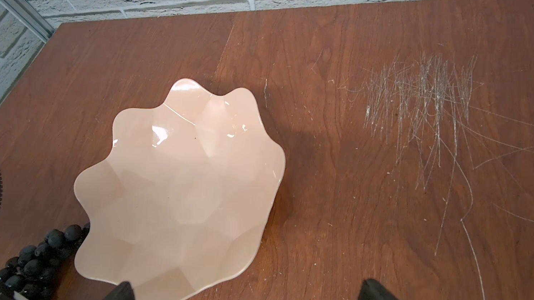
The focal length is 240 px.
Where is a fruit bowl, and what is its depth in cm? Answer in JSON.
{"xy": [175, 199], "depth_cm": 32.5}
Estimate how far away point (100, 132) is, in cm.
42.8
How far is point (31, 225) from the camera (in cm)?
38.0
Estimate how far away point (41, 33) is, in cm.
66.9
